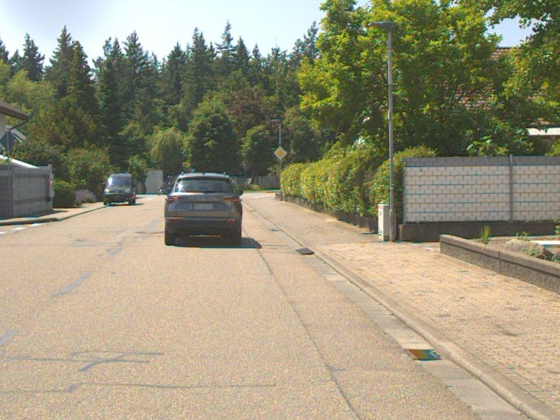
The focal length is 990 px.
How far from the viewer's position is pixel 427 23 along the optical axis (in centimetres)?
2590

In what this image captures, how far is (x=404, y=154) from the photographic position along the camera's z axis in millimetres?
23357

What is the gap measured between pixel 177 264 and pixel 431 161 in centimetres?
800

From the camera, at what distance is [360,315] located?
1115 centimetres

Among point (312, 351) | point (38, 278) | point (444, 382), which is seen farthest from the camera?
point (38, 278)

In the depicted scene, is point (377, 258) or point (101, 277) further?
point (377, 258)

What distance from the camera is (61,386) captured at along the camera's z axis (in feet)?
23.7

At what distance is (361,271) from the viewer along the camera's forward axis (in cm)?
1576

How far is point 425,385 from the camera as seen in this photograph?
7.39 metres

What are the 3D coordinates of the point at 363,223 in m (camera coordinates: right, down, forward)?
(2.42, 0.37, 28.97)

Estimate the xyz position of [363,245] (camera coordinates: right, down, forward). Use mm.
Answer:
(1806, 726, 21610)

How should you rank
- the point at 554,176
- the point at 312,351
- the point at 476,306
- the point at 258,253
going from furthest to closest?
the point at 554,176
the point at 258,253
the point at 476,306
the point at 312,351

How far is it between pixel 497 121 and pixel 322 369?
17743 mm

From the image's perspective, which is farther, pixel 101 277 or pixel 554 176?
pixel 554 176

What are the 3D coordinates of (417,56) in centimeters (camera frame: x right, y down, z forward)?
(347, -370, 2514)

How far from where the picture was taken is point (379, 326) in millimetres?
10363

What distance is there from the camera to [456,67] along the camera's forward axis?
26921 mm

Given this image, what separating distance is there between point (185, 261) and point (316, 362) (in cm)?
965

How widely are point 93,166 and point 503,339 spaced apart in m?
57.6

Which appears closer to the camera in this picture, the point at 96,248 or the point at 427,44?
the point at 96,248

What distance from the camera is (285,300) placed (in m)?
12.3

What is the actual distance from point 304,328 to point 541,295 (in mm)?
3809

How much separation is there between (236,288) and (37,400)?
6.85 meters
